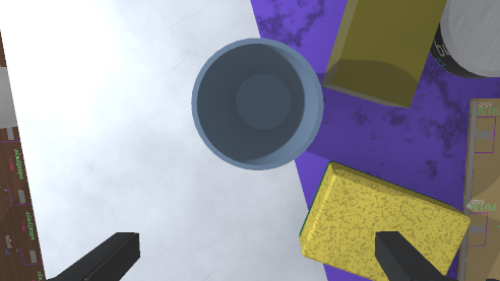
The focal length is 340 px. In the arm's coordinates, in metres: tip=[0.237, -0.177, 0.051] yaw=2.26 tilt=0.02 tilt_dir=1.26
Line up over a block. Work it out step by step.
Block: at (384, 39)
Spot straight below the gripper: (266, 170)
Gap right in the picture ~ 0.079 m
Gap up in the picture ~ 0.099 m
Picture right, in the arm's axes = (cos(yaw), sin(yaw)) = (cos(2.26), sin(2.26)) = (-0.636, 0.772)
Picture up, in the arm's axes = (-sin(yaw), cos(yaw)) = (-0.772, -0.636)
Move = gap right * picture right + gap up * picture up = 0.079 * (-0.636, 0.772) + 0.099 * (-0.772, -0.636) = (-0.127, -0.002) m
Target = tip + move = (0.237, -0.177) + (-0.127, -0.002) = (0.110, -0.179) m
Length of the move = sqrt((-0.127)**2 + (-0.002)**2) = 0.127 m
Lined up before the move (within 0.02 m)? 0.127 >= 0.02, so no
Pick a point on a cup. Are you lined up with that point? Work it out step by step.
Cup: at (257, 103)
Spot straight below the gripper: (266, 170)
Gap right in the picture ~ -0.007 m
Gap up in the picture ~ 0.056 m
Picture right, in the arm's axes = (cos(yaw), sin(yaw)) = (cos(2.26), sin(2.26)) = (-0.636, 0.772)
Picture up, in the arm's axes = (-sin(yaw), cos(yaw)) = (-0.772, -0.636)
Move = gap right * picture right + gap up * picture up = -0.007 * (-0.636, 0.772) + 0.056 * (-0.772, -0.636) = (-0.039, -0.041) m
Target = tip + move = (0.237, -0.177) + (-0.039, -0.041) = (0.198, -0.218) m
Length of the move = sqrt((-0.039)**2 + (-0.041)**2) = 0.057 m
Lined up (within 0.02 m)? 0.057 >= 0.02, so no
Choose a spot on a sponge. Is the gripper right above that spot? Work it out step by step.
Sponge: at (372, 209)
Spot straight below the gripper: (266, 170)
Gap right in the picture ~ 0.081 m
Gap up in the picture ~ -0.023 m
Picture right, in the arm's axes = (cos(yaw), sin(yaw)) = (cos(2.26), sin(2.26)) = (-0.636, 0.772)
Picture up, in the arm's axes = (-sin(yaw), cos(yaw)) = (-0.772, -0.636)
Move = gap right * picture right + gap up * picture up = 0.081 * (-0.636, 0.772) + (-0.023) * (-0.772, -0.636) = (-0.034, 0.077) m
Target = tip + move = (0.237, -0.177) + (-0.034, 0.077) = (0.203, -0.100) m
Length of the move = sqrt((-0.034)**2 + 0.077**2) = 0.084 m
Lined up (within 0.02 m)? 0.084 >= 0.02, so no
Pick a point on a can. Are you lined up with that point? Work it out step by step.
Can: at (495, 17)
Spot straight below the gripper: (266, 170)
Gap right in the picture ~ 0.164 m
Gap up in the picture ~ 0.117 m
Picture right, in the arm's axes = (cos(yaw), sin(yaw)) = (cos(2.26), sin(2.26)) = (-0.636, 0.772)
Picture up, in the arm's axes = (-sin(yaw), cos(yaw)) = (-0.772, -0.636)
Move = gap right * picture right + gap up * picture up = 0.164 * (-0.636, 0.772) + 0.117 * (-0.772, -0.636) = (-0.195, 0.052) m
Target = tip + move = (0.237, -0.177) + (-0.195, 0.052) = (0.042, -0.125) m
Length of the move = sqrt((-0.195)**2 + 0.052**2) = 0.202 m
Lined up (within 0.02 m)? 0.202 >= 0.02, so no
